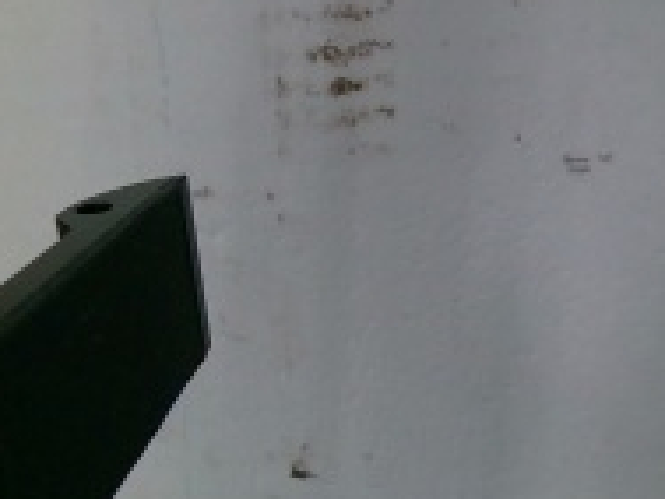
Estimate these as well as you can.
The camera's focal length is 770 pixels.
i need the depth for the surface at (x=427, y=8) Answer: approx. 9.5 inches
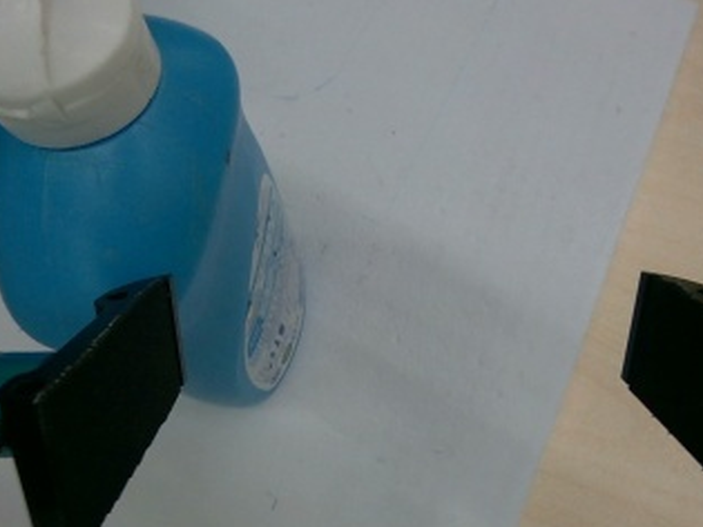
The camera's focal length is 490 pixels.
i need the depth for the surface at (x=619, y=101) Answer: approx. 12.0 inches
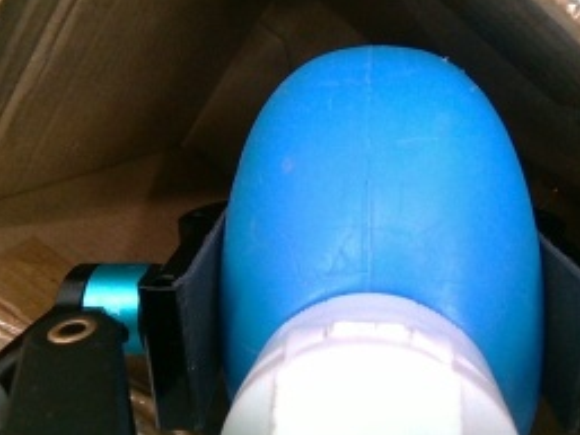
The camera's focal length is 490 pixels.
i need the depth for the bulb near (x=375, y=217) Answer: approx. 3.0 inches
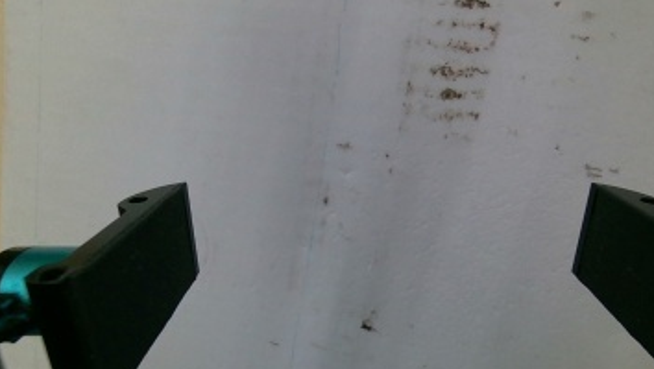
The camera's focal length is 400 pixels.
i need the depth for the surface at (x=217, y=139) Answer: approx. 9.1 inches
